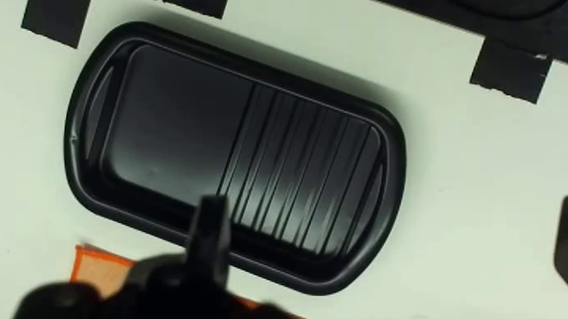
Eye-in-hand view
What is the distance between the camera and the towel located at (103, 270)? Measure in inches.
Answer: The towel located at (103, 270) sits about 20.3 in away.
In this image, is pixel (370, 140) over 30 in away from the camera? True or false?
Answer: False
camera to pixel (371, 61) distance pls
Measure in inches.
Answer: Somewhere near 17.8 in.
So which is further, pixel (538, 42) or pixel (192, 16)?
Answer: Pixel (538, 42), by depth.
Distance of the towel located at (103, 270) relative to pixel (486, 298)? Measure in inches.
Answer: They're about 12.3 in apart.
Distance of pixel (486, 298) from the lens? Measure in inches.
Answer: Around 18.9 in.
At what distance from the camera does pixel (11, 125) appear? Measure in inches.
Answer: 19.7 in.
